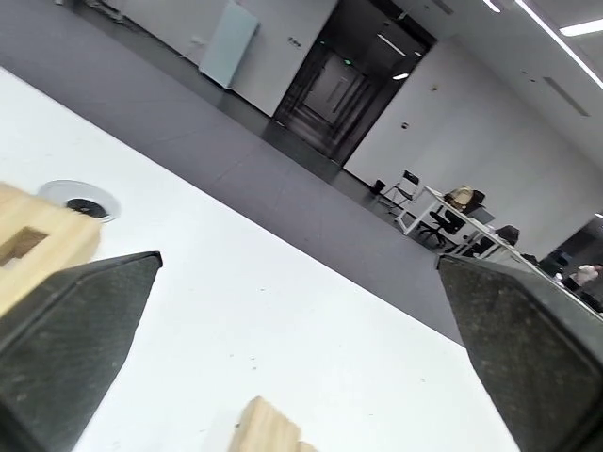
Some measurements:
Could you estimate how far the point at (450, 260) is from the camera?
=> about 8.8 centimeters
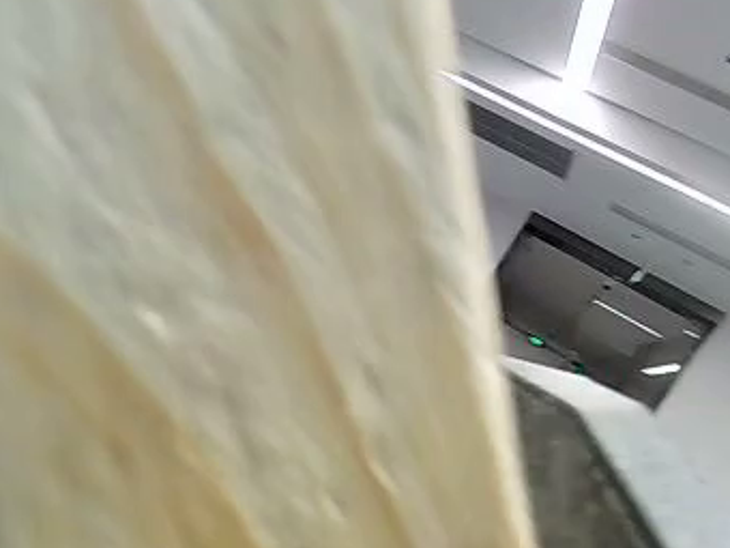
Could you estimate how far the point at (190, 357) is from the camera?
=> about 5.4 centimeters
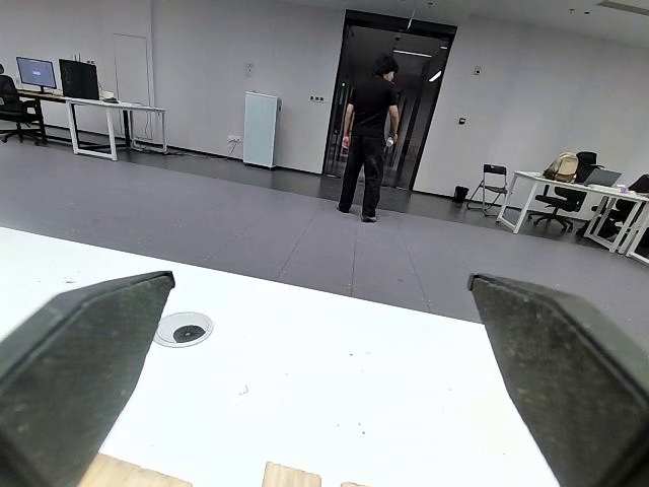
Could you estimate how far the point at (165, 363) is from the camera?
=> about 27.8 centimeters
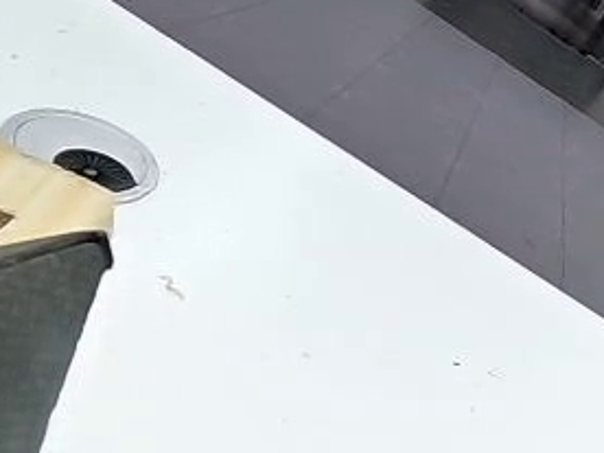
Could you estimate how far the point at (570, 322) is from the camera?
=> about 36.6 centimeters
